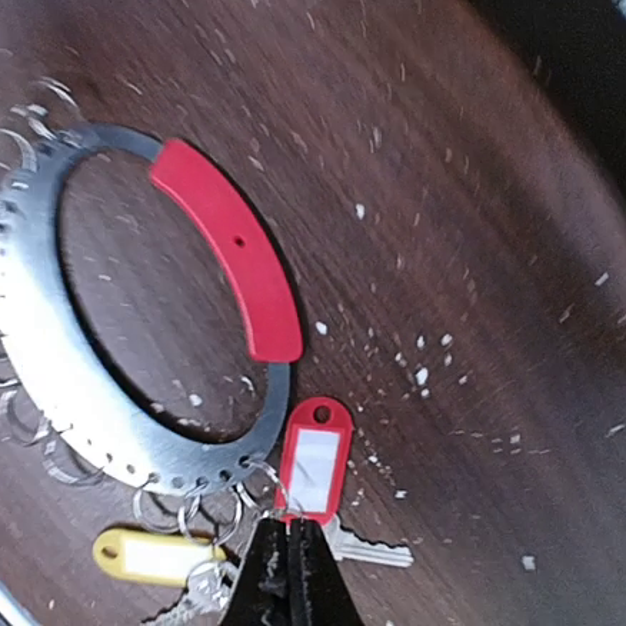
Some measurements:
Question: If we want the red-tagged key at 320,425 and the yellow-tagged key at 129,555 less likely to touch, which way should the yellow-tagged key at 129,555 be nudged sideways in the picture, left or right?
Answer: left

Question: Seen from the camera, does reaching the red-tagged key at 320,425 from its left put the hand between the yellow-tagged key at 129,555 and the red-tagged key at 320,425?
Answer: yes

